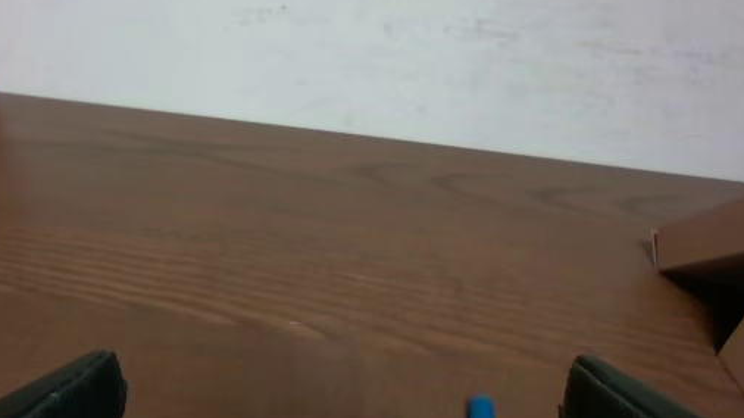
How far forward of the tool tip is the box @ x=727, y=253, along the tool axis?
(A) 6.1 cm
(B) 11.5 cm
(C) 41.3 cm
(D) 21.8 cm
(D) 21.8 cm

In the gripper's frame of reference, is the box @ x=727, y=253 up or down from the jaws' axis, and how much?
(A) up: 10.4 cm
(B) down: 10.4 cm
(B) down: 10.4 cm

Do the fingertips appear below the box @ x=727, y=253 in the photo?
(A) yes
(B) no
(A) yes

